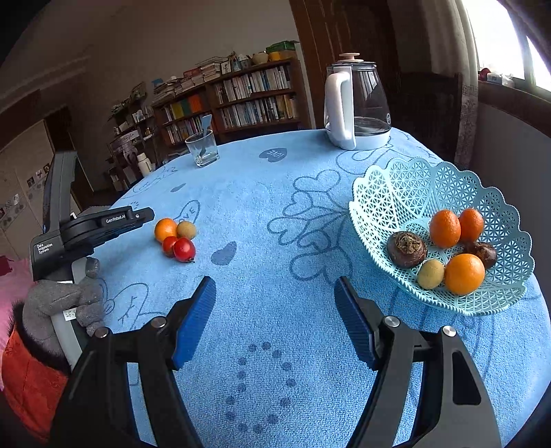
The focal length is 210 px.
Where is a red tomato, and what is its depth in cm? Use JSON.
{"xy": [184, 249], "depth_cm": 23.6}
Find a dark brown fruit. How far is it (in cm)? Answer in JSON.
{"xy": [406, 249], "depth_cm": 16.0}
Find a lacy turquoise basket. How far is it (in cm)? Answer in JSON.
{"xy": [400, 196], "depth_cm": 22.4}
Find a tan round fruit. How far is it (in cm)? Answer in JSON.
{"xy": [431, 273], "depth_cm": 13.8}
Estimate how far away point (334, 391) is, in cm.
10.9
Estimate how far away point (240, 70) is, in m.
1.425
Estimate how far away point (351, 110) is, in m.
0.333
